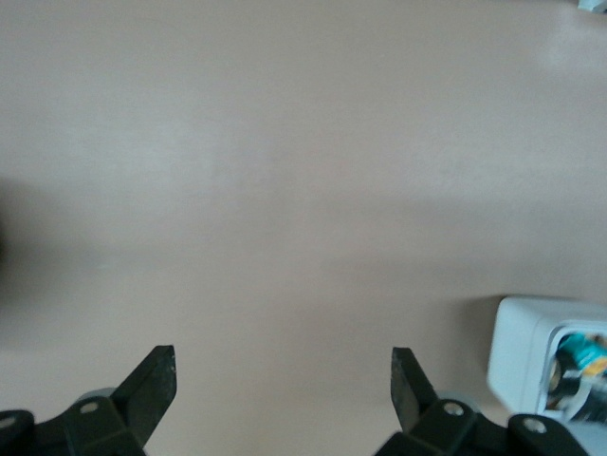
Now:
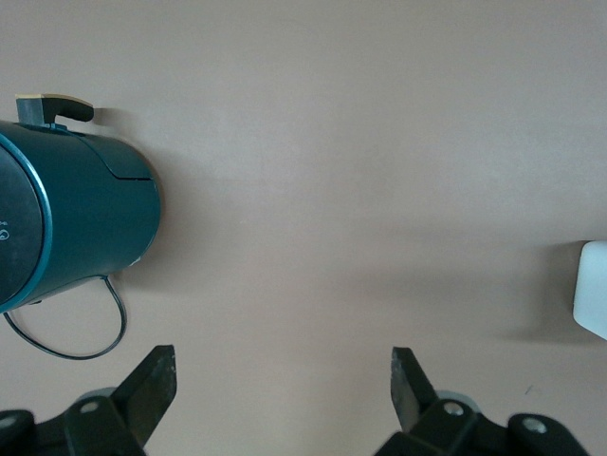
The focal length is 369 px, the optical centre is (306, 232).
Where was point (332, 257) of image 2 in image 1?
[212, 307]
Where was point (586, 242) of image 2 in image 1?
[503, 298]
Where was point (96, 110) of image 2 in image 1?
out of view
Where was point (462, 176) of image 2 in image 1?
[366, 217]
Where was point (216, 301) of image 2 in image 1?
[72, 356]
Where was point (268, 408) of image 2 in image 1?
out of view
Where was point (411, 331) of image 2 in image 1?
[305, 392]
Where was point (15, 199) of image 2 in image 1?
out of view
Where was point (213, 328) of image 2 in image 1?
[69, 387]
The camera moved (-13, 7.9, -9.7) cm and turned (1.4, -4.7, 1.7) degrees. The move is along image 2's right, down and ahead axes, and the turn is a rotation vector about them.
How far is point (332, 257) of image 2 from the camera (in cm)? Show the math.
In image 1: (212, 307)
Lens distortion: small
With the camera's turn undone = (212, 307) rotated by (-1.4, 4.7, -1.7) degrees = (246, 317)
Parallax in x = 246 − 332 = -86 px
Pixels from centre = 246 − 306 = -60 px
Depth = (focal length × move right − pixels from centre × move ahead) ÷ parallax = (369 × (-13) − (-60) × (-9.7)) ÷ (-86) = (-4797 − 582) ÷ (-86) = -5379 ÷ (-86) = 62.5 cm
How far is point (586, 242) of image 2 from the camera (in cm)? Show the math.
In image 1: (503, 298)
Lens distortion: small
With the camera's turn undone = (503, 298) rotated by (-1.4, 4.7, -1.7) degrees = (547, 304)
Parallax in y = 304 − 242 = 62 px
Pixels from centre = 304 − 232 = 72 px
Depth = (focal length × move down − pixels from centre × move ahead) ÷ parallax = (369 × 7.9 − 72 × (-9.7)) ÷ 62 = (2915.1 − (-698.4)) ÷ 62 = 3613.5 ÷ 62 = 58.3 cm
